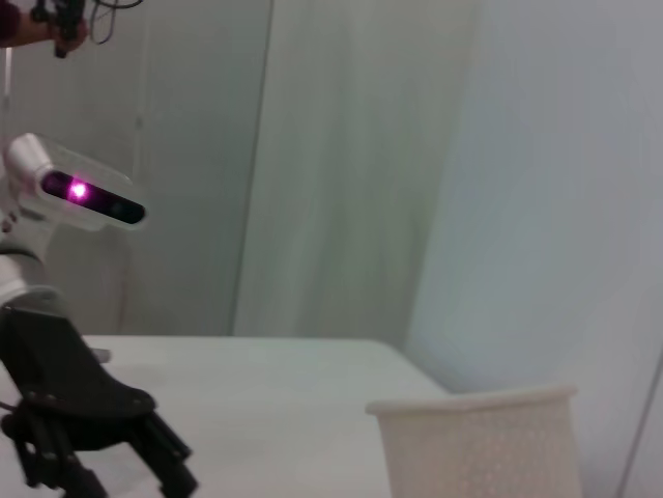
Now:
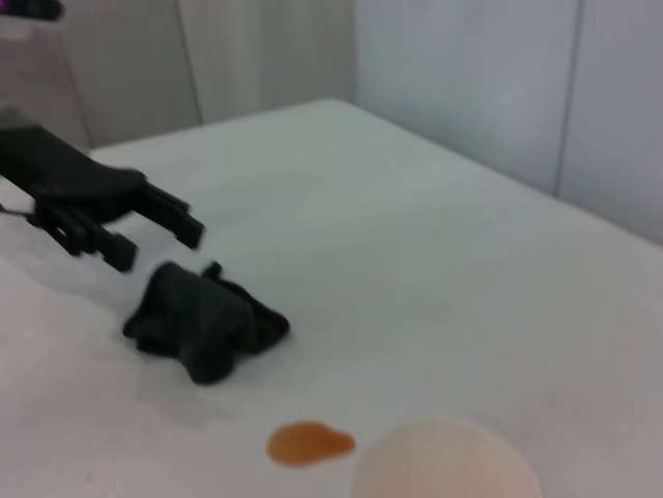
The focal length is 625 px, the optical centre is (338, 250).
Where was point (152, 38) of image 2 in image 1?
[213, 243]
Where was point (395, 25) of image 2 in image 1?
[458, 288]
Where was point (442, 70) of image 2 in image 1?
[503, 344]
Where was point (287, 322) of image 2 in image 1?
out of view
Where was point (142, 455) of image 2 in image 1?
out of view
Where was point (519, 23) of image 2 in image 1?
[597, 321]
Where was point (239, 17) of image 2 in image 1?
[301, 243]
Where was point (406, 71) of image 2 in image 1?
[462, 334]
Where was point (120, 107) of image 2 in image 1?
[161, 297]
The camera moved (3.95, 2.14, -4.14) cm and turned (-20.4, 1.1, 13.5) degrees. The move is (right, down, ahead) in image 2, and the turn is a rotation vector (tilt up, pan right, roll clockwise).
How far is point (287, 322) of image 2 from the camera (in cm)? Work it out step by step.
In image 1: out of view, so can't triangulate
Depth ≈ 43.5 cm
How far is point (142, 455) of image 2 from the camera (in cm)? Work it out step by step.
In image 1: out of view, so can't triangulate
Depth ≈ 35.2 cm
